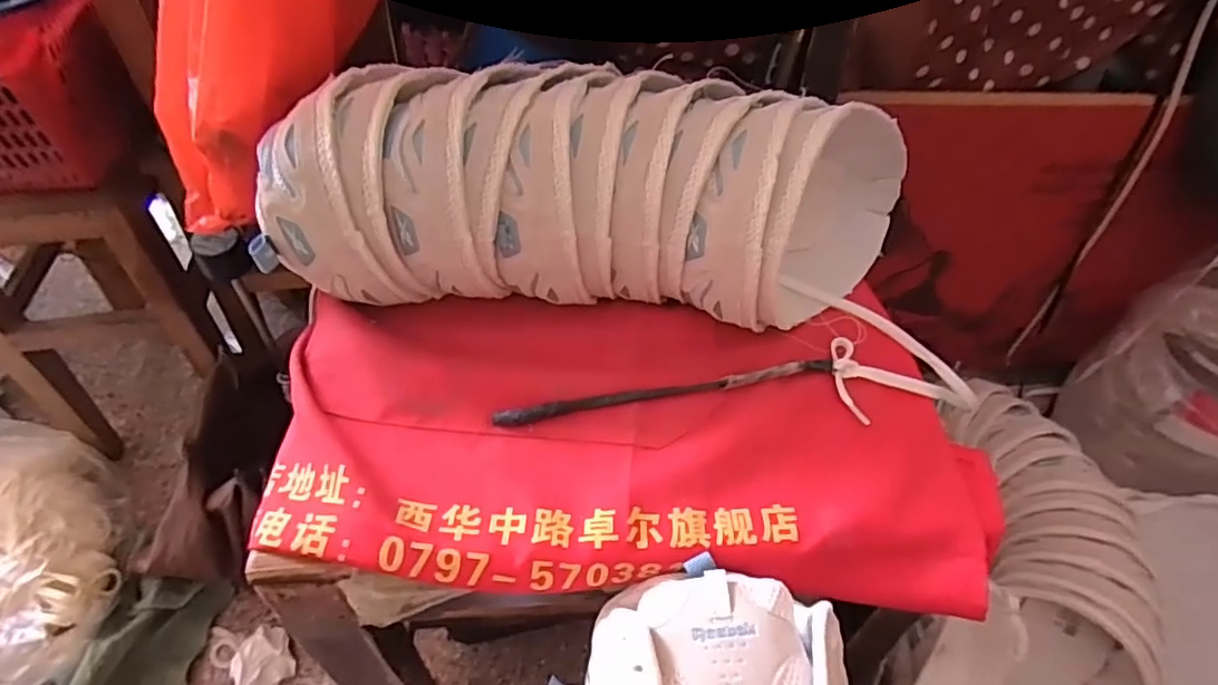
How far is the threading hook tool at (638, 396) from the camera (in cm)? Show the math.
Edge pixels: (491, 422), (833, 362)
Real size across the view ≈ 23.0 cm
Size in pixels = √((833 - 491)² + (422 - 362)²) = 347 px
Focal length ≈ 650 px
Depth = focal length · real size / size in pixels = 650 · 23.0 / 347 = 43.1 cm
